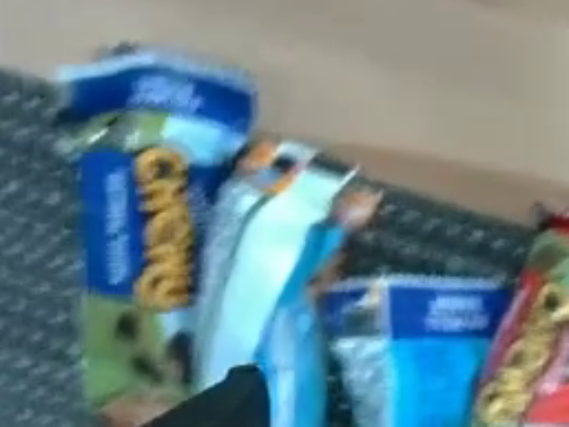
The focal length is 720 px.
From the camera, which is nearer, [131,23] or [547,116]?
[547,116]

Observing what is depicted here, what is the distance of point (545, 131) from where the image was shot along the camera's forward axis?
152 millimetres

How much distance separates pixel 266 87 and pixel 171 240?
0.041 m

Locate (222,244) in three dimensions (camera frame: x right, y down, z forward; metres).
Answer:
(-0.012, 0.006, 0.149)

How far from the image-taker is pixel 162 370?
160 millimetres

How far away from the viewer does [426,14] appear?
0.156 m

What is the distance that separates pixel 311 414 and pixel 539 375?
0.165 feet

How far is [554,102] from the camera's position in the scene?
15.1 cm

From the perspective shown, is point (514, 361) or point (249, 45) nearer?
point (514, 361)

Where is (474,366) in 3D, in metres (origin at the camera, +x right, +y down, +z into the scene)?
(0.041, 0.033, 0.149)

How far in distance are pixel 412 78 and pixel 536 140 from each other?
0.100 feet

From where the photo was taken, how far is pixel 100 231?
0.156 m

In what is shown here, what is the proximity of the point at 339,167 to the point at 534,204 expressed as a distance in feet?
0.146

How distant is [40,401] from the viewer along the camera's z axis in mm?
198

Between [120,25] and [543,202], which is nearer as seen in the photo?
[543,202]

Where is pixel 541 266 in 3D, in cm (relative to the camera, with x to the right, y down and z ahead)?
(5.3, 1.1, 14.3)

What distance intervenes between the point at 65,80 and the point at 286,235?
5.4 cm

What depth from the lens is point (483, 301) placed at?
0.502ft

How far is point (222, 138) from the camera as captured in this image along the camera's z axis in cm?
15.7

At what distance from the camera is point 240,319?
0.478ft

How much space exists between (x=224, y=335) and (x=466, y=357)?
51mm
